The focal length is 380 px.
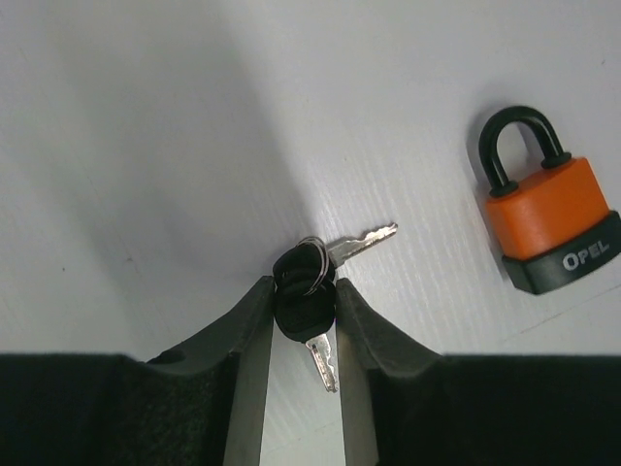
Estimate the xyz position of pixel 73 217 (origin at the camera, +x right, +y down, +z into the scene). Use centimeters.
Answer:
(-8.8, -0.7, 13.8)

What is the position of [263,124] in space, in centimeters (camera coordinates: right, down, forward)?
(-1.9, -4.3, 14.2)

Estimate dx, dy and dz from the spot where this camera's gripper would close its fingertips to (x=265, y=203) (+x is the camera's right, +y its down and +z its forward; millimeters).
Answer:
(-15, -32, -2)

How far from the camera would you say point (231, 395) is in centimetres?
7.2

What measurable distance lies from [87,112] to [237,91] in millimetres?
53

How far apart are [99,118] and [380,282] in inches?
4.89

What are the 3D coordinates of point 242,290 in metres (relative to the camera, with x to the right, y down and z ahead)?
(-0.028, 0.021, 0.151)

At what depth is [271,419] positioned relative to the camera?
6.41 inches

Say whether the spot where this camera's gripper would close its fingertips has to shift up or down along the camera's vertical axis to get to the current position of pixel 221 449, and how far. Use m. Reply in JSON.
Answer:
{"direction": "down", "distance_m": 0.020}

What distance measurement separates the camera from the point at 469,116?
153mm

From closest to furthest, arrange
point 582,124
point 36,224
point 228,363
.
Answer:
1. point 228,363
2. point 36,224
3. point 582,124

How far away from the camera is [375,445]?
6.4 cm

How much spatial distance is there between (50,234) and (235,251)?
0.221 feet

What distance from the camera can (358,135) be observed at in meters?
0.15

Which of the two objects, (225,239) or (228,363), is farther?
(225,239)

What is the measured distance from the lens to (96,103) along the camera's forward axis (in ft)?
0.43

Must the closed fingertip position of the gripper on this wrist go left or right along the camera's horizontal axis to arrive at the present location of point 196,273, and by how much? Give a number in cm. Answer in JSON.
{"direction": "left", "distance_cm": 4.2}

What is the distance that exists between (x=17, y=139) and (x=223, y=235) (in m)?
0.08

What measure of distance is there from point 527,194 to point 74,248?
172 millimetres

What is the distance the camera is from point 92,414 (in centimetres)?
3.2

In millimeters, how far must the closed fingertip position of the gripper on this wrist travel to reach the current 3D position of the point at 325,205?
33

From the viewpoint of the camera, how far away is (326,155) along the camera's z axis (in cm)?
14.7

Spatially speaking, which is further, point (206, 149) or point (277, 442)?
point (277, 442)

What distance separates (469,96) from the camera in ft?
0.50

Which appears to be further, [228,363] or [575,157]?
[575,157]

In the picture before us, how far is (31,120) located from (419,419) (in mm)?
153

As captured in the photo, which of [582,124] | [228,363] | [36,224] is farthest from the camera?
[582,124]
